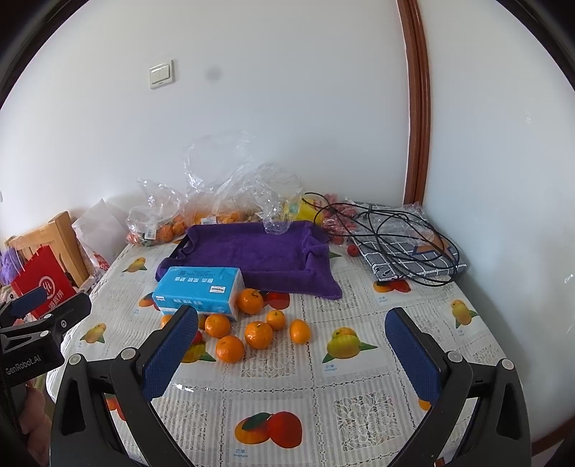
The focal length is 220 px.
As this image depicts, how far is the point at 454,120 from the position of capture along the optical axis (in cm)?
40.7

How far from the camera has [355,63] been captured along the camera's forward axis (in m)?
0.475

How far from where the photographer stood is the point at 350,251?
0.493 metres

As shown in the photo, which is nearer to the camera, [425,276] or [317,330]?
[317,330]

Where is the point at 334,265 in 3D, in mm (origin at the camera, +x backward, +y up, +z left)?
(-468, -45, -92)

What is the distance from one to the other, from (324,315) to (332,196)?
1.307 ft

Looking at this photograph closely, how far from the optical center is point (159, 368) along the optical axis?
6.5 centimetres

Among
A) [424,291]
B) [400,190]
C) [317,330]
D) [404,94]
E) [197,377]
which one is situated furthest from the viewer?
[400,190]

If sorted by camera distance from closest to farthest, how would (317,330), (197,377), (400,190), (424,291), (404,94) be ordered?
(197,377) < (317,330) < (424,291) < (404,94) < (400,190)

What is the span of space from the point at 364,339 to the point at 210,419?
255 mm

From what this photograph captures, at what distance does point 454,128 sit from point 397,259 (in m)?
0.406

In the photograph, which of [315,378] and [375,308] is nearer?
[315,378]

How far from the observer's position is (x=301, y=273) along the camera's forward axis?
1.306ft

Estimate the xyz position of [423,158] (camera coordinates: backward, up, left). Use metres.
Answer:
(-0.582, 0.276, -0.423)

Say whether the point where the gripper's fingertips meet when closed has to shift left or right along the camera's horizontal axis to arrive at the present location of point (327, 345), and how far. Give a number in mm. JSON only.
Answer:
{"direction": "right", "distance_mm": 54}

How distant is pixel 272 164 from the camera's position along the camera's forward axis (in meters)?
0.425

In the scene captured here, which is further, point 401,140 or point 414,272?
point 401,140

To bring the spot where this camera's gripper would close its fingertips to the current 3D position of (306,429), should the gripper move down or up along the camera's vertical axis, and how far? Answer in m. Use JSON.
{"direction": "down", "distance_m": 0.188}

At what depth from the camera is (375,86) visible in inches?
20.21

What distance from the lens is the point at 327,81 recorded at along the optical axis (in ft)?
1.672

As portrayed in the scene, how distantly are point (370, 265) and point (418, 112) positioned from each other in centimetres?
52.0

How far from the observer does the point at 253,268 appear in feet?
1.528

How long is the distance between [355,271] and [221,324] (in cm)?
28.3

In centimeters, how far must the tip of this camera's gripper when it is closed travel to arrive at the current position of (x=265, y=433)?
20.6

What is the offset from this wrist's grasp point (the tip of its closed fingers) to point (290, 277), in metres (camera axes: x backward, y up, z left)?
(-0.269, -0.022, 0.003)

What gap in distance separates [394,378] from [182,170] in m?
0.759

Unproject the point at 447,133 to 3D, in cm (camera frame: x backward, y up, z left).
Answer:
(-45.2, 31.5, -44.0)
